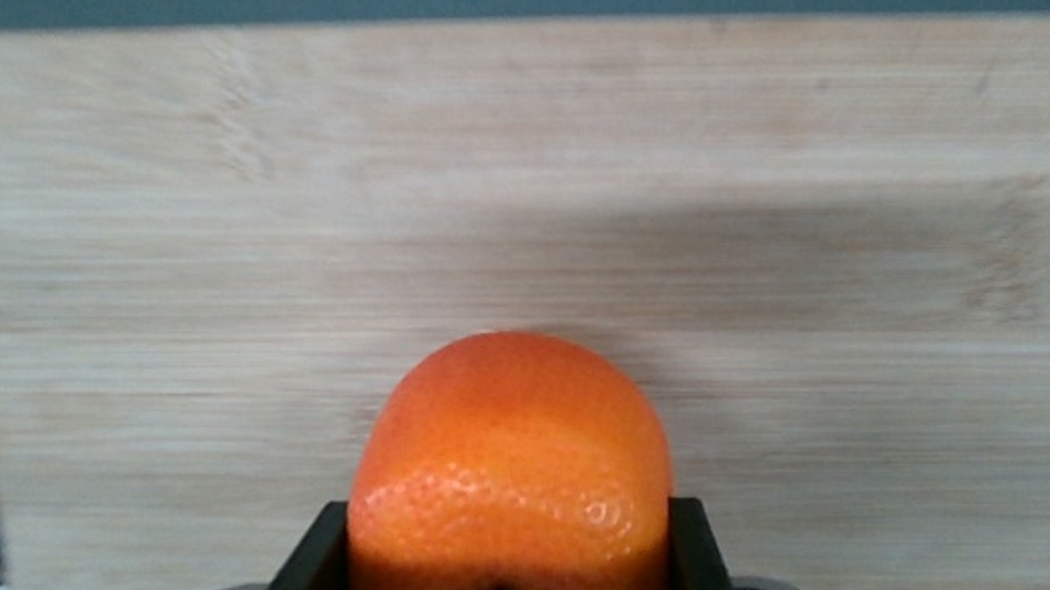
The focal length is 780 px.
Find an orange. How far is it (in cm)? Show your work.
Pixel: (510, 498)
Edge pixels: (350, 517), (665, 527)
Apparent span = sqrt((665 - 350)^2 + (527 - 517)^2) = 315 px
Real span ≈ 5.5 cm
Distance = focal length * real span / apparent span = 780 * 5.5 / 315 = 13.6 cm
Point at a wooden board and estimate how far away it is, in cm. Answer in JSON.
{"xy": [886, 255], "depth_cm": 18.5}
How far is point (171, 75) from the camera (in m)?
0.180
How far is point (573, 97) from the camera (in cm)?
17.8
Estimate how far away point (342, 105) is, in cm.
18.0
